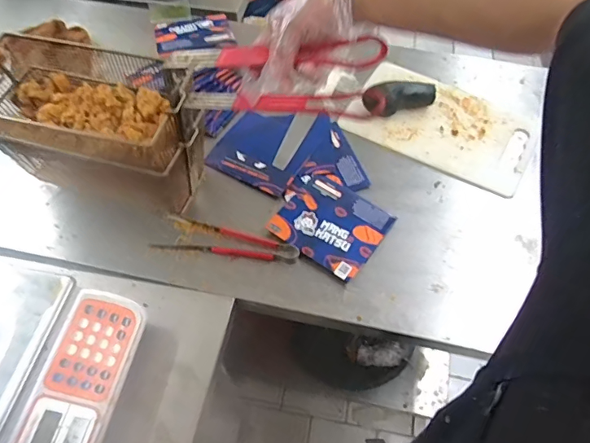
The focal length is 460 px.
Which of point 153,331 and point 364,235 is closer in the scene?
point 153,331

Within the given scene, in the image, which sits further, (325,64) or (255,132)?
(255,132)

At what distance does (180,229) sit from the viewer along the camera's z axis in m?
0.778

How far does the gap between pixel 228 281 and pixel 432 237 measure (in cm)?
35.6

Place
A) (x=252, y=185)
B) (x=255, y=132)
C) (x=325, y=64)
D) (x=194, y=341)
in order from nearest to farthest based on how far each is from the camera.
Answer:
(x=325, y=64), (x=194, y=341), (x=252, y=185), (x=255, y=132)

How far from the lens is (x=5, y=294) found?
0.592 meters

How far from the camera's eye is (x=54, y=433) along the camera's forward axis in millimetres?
550

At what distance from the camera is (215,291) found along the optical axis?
2.369ft

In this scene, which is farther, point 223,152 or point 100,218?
point 223,152

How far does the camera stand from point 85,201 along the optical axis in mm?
787

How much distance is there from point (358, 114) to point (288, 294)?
0.403 metres

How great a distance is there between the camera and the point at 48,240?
0.770 metres

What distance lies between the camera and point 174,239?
0.769 meters

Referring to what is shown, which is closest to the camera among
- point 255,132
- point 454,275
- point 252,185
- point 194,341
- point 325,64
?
point 325,64

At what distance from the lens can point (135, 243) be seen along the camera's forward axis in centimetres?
76.1

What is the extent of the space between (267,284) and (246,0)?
168.9cm

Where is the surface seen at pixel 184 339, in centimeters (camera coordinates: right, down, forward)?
(-16.4, 17.5, 68.3)

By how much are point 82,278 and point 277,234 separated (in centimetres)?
31.2

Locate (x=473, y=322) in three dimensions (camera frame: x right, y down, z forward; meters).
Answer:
(0.274, 0.156, 0.699)

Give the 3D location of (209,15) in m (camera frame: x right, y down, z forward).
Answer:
(-0.204, -0.491, 1.097)

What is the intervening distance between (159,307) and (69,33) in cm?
69.7

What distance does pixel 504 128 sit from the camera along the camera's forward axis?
907mm

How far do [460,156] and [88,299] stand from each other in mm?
689
